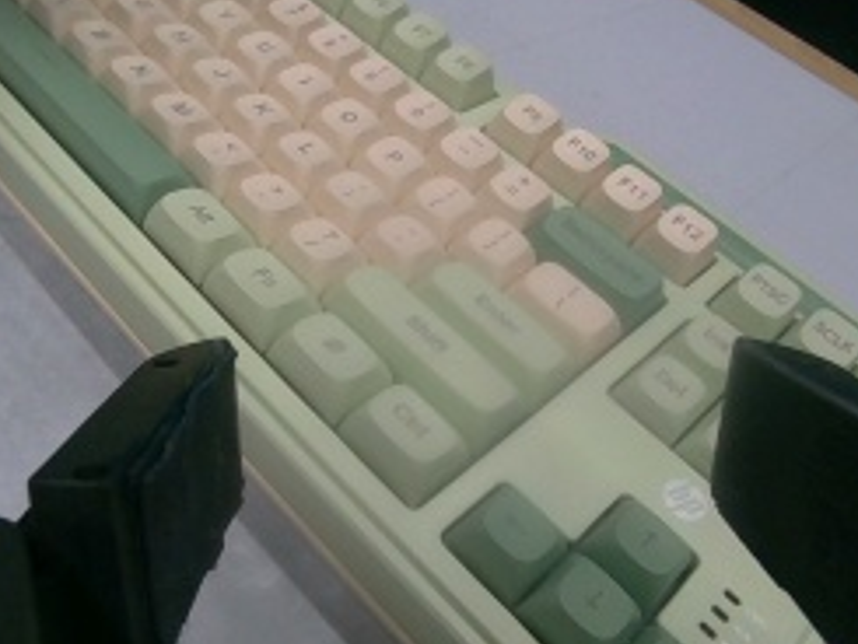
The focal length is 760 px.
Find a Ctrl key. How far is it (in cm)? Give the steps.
Location: (397, 432)
Edge pixels: (369, 402), (443, 481)
Size in the image = √((443 - 369)² + (481 - 402)²) = 108 px
Actual size ≈ 2.2 cm
Distance from the camera = focal length · actual size / size in the image = 760 · 2.2 / 108 = 15.5 cm
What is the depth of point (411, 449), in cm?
15.0
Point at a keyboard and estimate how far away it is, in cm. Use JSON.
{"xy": [288, 173], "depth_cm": 19.5}
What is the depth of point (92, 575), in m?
0.068
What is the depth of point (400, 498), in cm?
15.1
